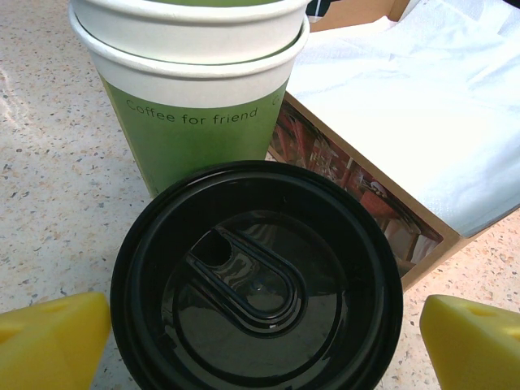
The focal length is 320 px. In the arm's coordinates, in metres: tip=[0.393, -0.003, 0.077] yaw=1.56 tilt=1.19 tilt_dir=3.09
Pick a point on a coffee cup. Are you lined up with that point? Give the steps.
Coffee cup: at (257, 280)
Going straight down, the gripper lands at: (258, 328)
Gap right in the image ≈ -0.001 m
Gap up in the image ≈ 0.017 m
Image right, in the arm's axes = (cos(yaw), sin(yaw)) = (cos(1.56), sin(1.56)) = (0.011, 1.000)
Image up, in the arm's axes = (-sin(yaw), cos(yaw)) = (-1.000, 0.011)
Move = gap right × image right + gap up × image up = -0.001 × (0.011, 1.000) + 0.017 × (-1.000, 0.011) = (-0.017, -0.001) m
New position = tip + move = (0.393, -0.003) + (-0.017, -0.001) = (0.376, -0.004) m
Length of the move = √((-0.017)² + (-0.001)²) = 0.017 m
Lined up (within 0.02 m)? 0.017 < 0.02, so yes
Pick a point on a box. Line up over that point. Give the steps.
Box: at (390, 106)
Going straight down, the gripper lands at: (258, 328)
Gap right in the image ≈ 0.091 m
Gap up in the image ≈ 0.159 m
Image right, in the arm's axes = (cos(yaw), sin(yaw)) = (cos(1.56), sin(1.56)) = (0.011, 1.000)
Image up, in the arm's axes = (-sin(yaw), cos(yaw)) = (-1.000, 0.011)
Move = gap right × image right + gap up × image up = 0.091 × (0.011, 1.000) + 0.159 × (-1.000, 0.011) = (-0.158, 0.093) m
New position = tip + move = (0.393, -0.003) + (-0.158, 0.093) = (0.235, 0.090) m
Length of the move = √((-0.158)² + 0.093²) = 0.183 m
Lined up to begin with (within 0.02 m)? 0.183 ≥ 0.02, so no
